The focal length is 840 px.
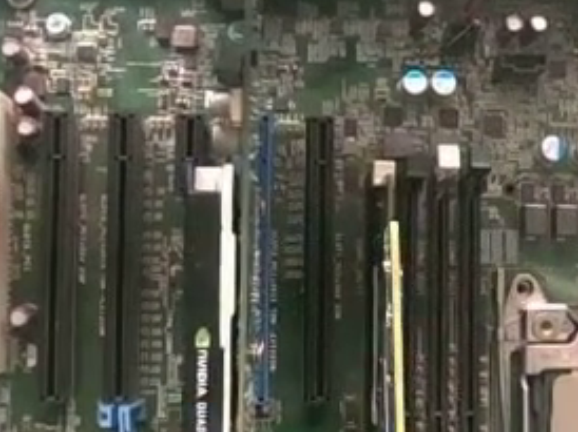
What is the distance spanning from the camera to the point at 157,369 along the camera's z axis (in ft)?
0.864

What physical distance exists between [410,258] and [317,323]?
3.7 cm

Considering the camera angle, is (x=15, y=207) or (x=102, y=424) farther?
(x=15, y=207)

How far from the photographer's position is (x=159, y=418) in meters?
0.262

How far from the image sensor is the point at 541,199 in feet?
0.890

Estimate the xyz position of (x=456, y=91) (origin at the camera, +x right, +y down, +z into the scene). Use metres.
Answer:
(0.056, -0.041, 0.275)

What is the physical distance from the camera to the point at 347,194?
271 millimetres

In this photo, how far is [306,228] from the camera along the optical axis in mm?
262

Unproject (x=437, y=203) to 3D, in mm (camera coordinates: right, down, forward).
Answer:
(48, -4, 267)

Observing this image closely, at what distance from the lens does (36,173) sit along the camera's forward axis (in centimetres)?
27.0

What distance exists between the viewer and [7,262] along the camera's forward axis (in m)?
0.265

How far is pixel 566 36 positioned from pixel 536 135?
35mm

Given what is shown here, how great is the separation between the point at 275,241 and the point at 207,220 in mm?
72

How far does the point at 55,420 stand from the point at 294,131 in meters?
0.118

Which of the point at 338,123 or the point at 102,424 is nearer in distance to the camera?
the point at 102,424

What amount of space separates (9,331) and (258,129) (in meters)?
0.100

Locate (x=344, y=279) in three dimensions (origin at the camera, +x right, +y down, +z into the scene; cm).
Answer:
(1.8, 2.1, 26.8)

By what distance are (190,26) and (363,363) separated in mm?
121

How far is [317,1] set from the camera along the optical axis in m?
0.278

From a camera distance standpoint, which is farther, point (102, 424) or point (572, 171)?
point (572, 171)

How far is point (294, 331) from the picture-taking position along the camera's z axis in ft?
0.874
